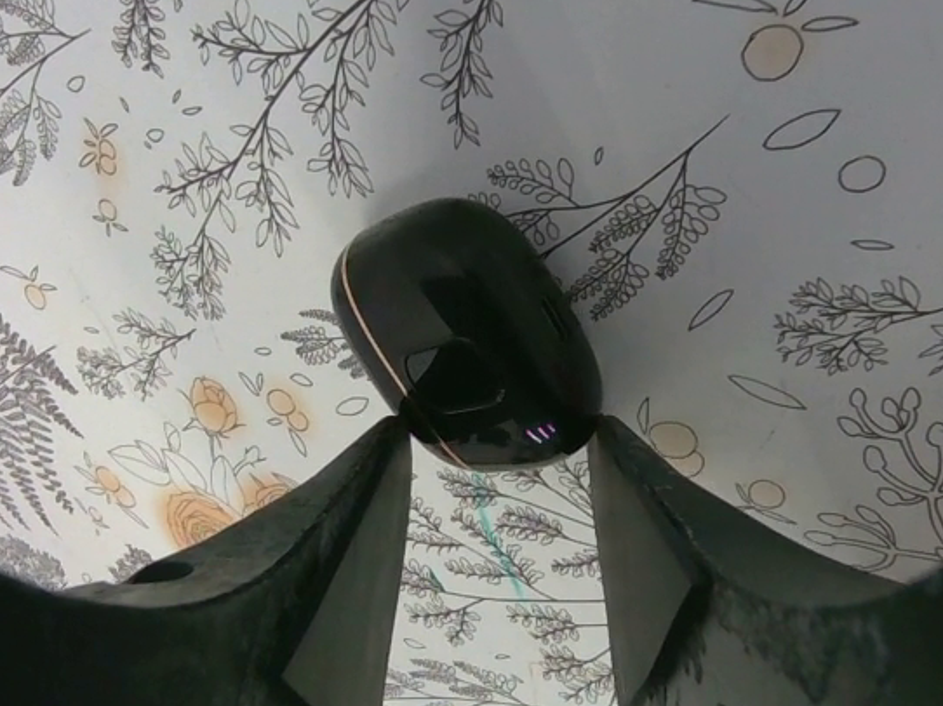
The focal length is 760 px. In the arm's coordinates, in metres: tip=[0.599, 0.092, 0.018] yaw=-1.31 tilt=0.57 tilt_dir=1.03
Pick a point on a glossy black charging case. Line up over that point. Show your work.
Glossy black charging case: at (463, 333)
Going straight down, the gripper lands at: (500, 433)
Offset right in the image ≈ -0.001 m
Offset up in the image ≈ 0.026 m
Image right, in the arm's axes = (cos(yaw), sin(yaw)) = (cos(-1.31), sin(-1.31)) = (0.258, -0.966)
Image up, in the arm's axes = (-sin(yaw), cos(yaw)) = (0.966, 0.258)
Move = offset right × image right + offset up × image up = -0.001 × (0.258, -0.966) + 0.026 × (0.966, 0.258) = (0.025, 0.008) m
New position = tip + move = (0.599, 0.092) + (0.025, 0.008) = (0.624, 0.100) m
Length of the move = √(0.025² + 0.008²) = 0.026 m
Lined up before the move (within 0.02 m)? 0.026 ≥ 0.02, so no
